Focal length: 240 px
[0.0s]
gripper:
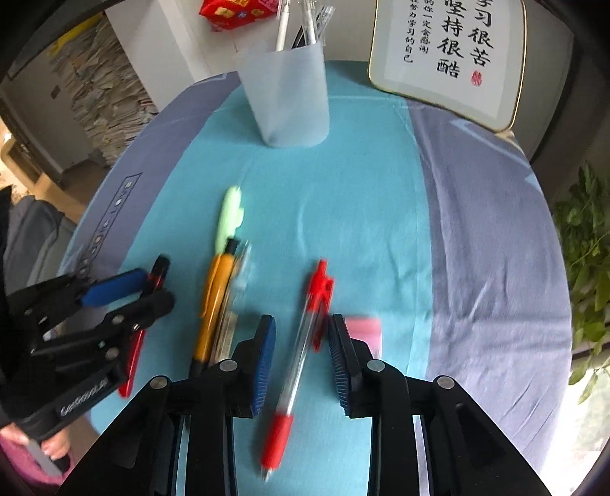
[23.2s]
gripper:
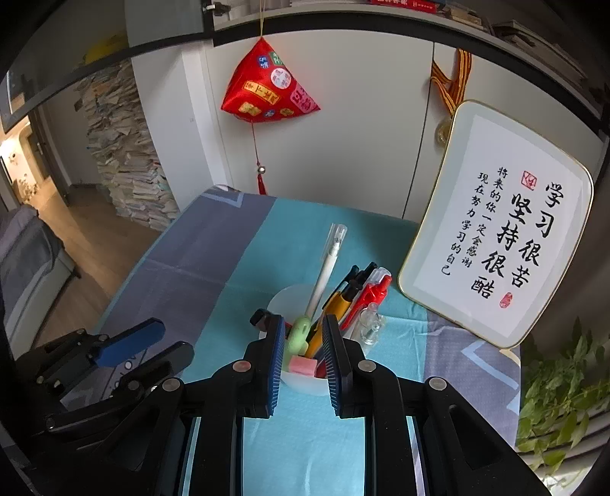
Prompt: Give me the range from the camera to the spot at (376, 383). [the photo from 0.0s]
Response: 6.9 cm

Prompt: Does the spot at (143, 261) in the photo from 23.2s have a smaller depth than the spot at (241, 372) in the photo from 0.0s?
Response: no

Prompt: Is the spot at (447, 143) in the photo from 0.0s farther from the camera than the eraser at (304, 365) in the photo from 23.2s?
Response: yes

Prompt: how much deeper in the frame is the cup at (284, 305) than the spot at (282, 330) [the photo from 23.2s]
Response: 5.7 cm

